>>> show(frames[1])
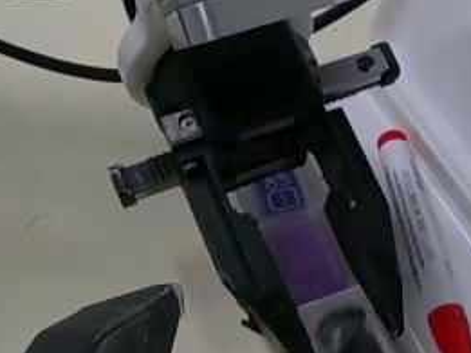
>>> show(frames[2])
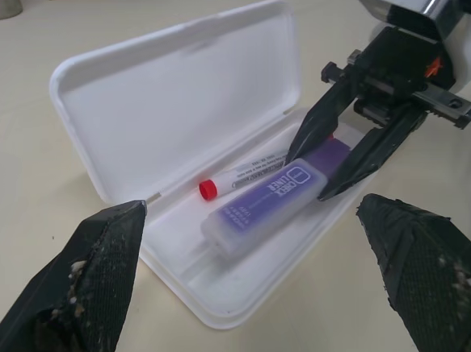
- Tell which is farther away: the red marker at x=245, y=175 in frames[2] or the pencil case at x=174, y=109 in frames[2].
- The red marker.
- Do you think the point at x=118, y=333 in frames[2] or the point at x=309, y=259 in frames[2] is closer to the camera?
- The point at x=118, y=333 in frames[2].
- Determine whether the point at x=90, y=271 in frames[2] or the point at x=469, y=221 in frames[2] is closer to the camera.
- The point at x=90, y=271 in frames[2].
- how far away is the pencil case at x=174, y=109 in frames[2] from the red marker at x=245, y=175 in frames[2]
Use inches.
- About 2.8 in.
